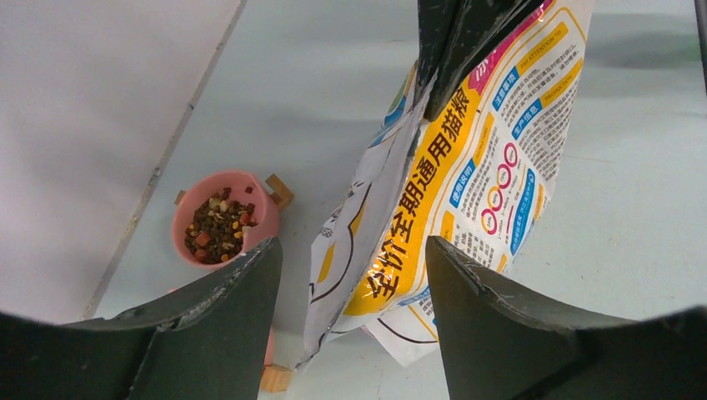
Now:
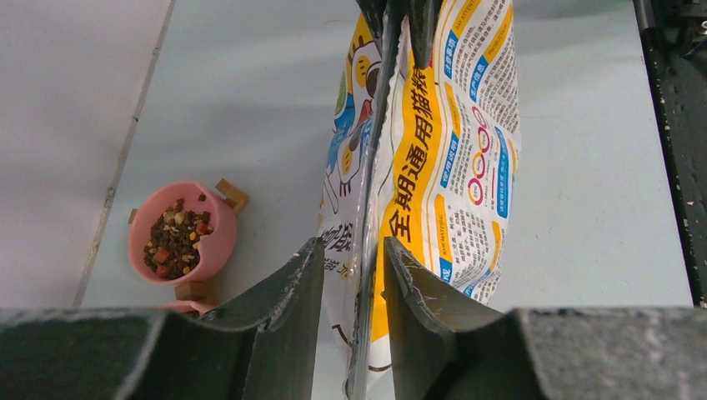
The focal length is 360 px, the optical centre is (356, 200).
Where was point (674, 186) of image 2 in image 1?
out of view
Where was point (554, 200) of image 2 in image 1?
[604, 243]
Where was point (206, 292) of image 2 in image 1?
hidden
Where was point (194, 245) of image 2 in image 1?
[236, 234]
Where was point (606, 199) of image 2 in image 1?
[659, 250]
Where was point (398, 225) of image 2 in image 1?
moved
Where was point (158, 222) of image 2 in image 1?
[203, 207]
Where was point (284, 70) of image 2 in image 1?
[343, 80]
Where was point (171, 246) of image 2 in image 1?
[213, 231]
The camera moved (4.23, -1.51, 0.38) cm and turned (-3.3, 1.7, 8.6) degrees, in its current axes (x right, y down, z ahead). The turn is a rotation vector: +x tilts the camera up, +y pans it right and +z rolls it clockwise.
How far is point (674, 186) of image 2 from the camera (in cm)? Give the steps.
Same point in image 1: out of view, so can't triangulate
Estimated depth ≈ 35.7 cm
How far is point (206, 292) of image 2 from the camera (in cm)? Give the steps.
Same point in image 1: hidden, so can't triangulate
Estimated depth ≈ 43.2 cm
